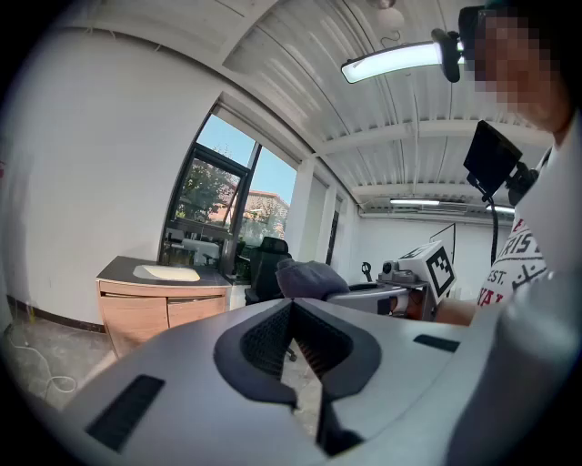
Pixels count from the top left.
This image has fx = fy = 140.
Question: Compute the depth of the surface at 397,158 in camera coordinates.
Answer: Looks like 1942 millimetres.

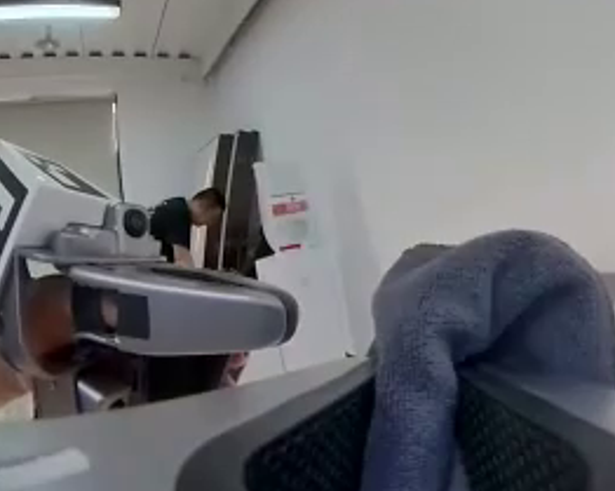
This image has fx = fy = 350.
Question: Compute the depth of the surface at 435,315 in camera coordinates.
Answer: Looks like 92 millimetres.

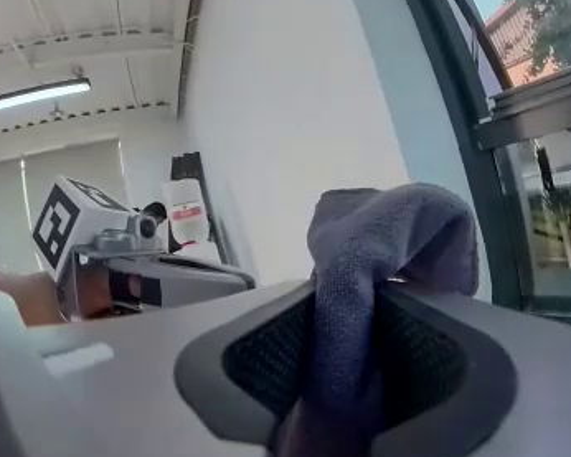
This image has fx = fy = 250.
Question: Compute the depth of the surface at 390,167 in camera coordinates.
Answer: Looks like 442 millimetres.

